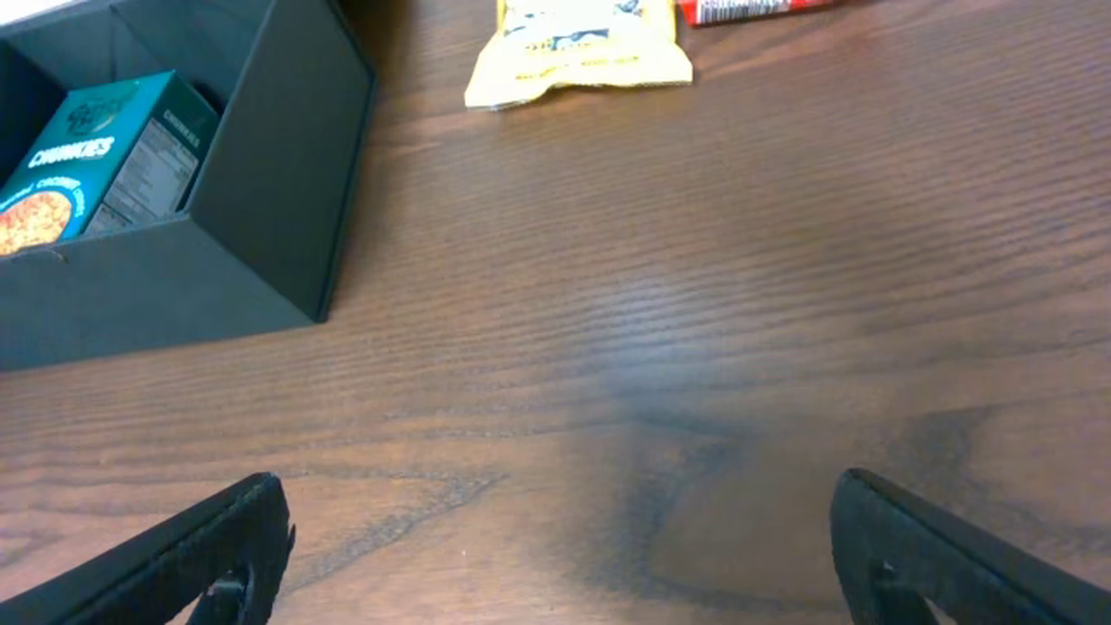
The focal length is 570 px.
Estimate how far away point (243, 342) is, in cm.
26.0
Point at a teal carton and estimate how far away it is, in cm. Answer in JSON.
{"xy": [101, 179], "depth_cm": 28.2}
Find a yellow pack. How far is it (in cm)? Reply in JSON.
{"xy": [568, 42], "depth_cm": 27.6}
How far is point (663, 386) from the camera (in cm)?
20.0
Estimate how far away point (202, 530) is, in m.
0.07
